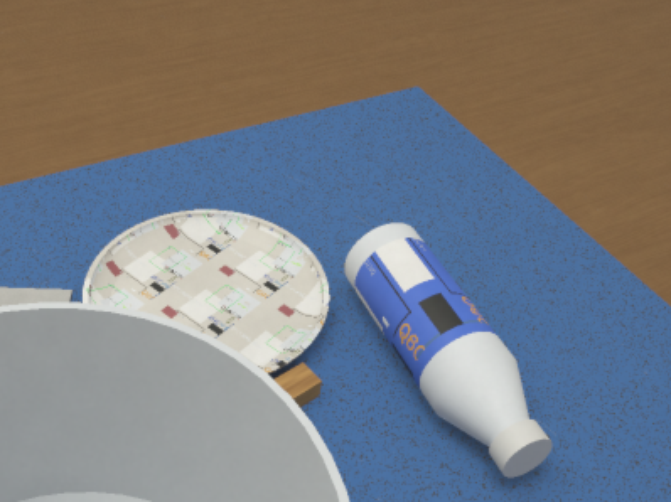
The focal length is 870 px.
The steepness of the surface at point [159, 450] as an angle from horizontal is 87 degrees.
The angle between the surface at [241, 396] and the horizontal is 90 degrees.
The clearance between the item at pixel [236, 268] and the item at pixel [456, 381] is 1.2 centimeters.
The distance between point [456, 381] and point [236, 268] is 17.5 centimeters.
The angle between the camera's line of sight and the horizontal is 42 degrees.
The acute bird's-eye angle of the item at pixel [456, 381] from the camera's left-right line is 65 degrees.
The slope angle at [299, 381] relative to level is 1 degree.
